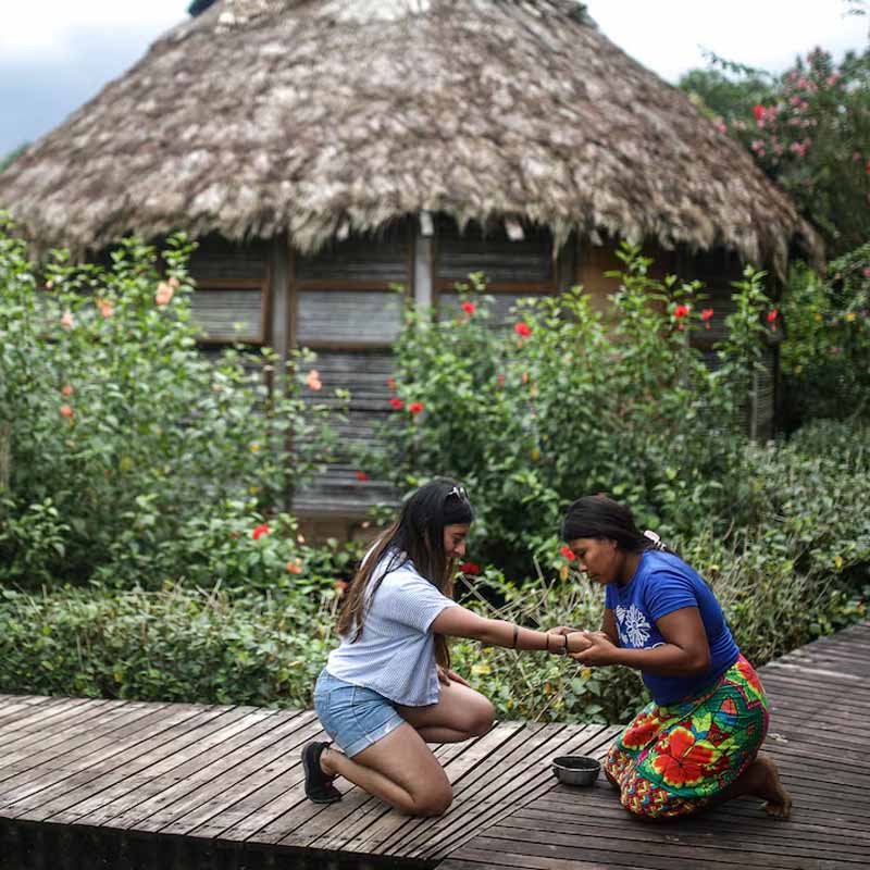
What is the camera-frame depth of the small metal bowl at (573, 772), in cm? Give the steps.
Edges: (551, 766), (600, 772)
Real size across the line of sight ≈ 15.3 cm
Apparent size = √((600 - 551)² + (772 - 766)²) = 49 px
Focal length ≈ 1200 px
Distance = focal length · real size / apparent size = 1200 · 15.3 / 49 = 374.7 cm
